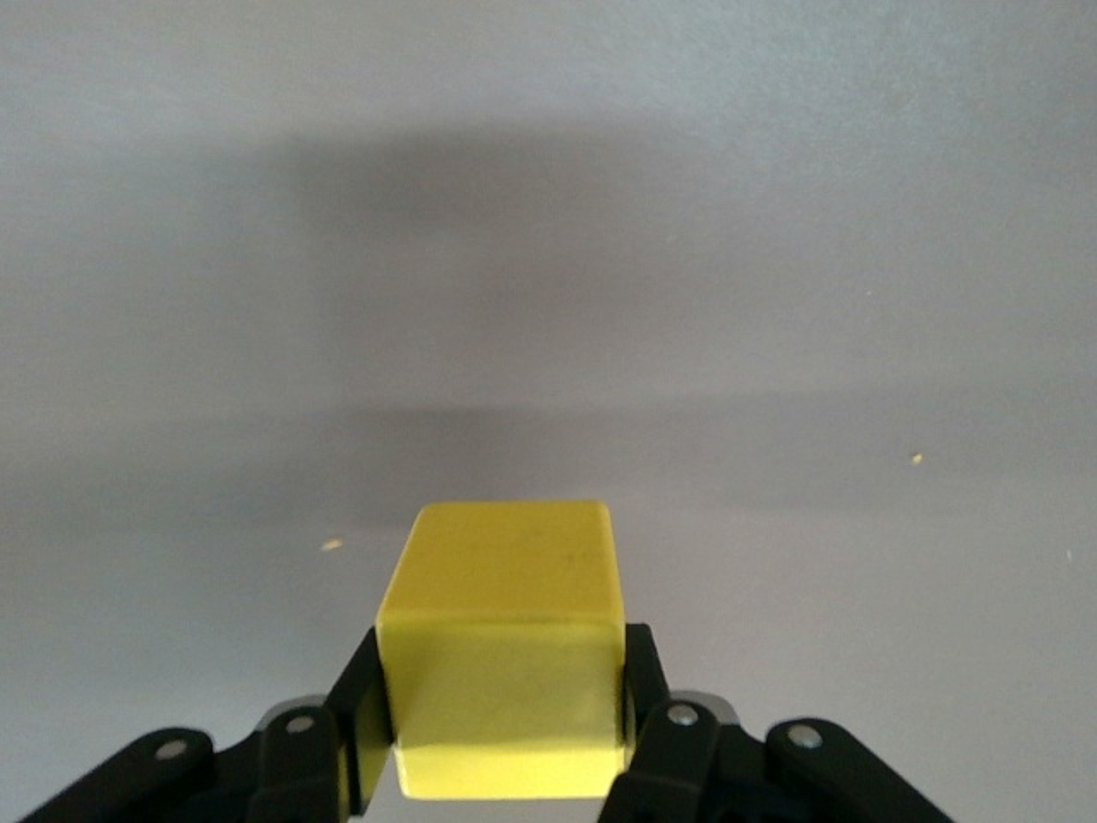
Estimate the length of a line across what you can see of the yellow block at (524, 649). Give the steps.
True size ≈ 4.7 cm
Endpoints: (379, 649), (623, 649)
Size in pixels = 623 - 379 = 244 px
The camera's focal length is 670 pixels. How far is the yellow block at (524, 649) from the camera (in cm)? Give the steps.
Distance = focal length * true size / size in pixels = 670 * 4.7 / 244 = 12.9 cm
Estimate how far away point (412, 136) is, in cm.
22.1
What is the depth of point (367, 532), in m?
0.29
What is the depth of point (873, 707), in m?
0.31
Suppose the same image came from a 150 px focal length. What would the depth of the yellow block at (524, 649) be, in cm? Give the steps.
Distance = focal length * true size / size in pixels = 150 * 4.7 / 244 = 2.9 cm
